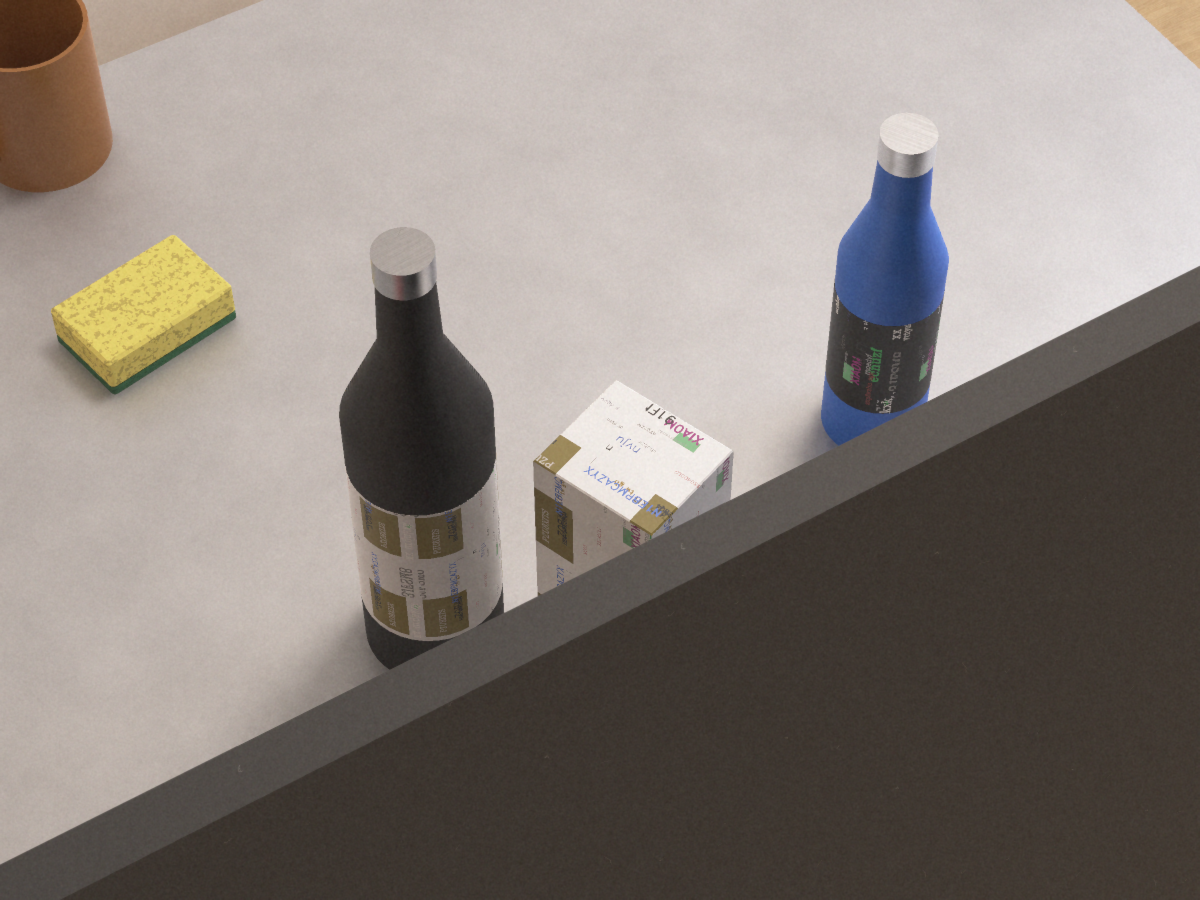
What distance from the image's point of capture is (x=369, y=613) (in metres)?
1.398

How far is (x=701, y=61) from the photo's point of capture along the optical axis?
171.5cm

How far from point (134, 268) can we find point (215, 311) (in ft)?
0.182

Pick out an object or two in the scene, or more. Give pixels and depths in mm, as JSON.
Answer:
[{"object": "sponge", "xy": [143, 314], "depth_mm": 1541}]

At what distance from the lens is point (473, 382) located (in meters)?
1.278

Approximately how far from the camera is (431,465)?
4.171 ft

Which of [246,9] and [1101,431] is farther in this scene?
[246,9]

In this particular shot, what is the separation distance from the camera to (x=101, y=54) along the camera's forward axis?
1983mm

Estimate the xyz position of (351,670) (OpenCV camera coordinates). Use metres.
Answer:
(-0.134, 0.119, 1.423)

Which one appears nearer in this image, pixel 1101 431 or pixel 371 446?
pixel 1101 431

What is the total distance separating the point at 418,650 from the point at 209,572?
0.472 feet

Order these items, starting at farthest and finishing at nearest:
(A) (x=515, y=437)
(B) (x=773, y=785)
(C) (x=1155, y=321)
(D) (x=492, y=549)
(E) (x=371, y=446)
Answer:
1. (A) (x=515, y=437)
2. (D) (x=492, y=549)
3. (E) (x=371, y=446)
4. (B) (x=773, y=785)
5. (C) (x=1155, y=321)

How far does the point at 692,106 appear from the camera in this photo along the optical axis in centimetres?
168.9

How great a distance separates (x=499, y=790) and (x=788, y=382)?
2.327 feet

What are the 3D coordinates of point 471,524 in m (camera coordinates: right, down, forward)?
(-0.064, 0.037, 1.322)

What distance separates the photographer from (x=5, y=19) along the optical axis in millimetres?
1630

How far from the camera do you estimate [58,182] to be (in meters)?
1.639

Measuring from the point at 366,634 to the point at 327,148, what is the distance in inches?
14.72
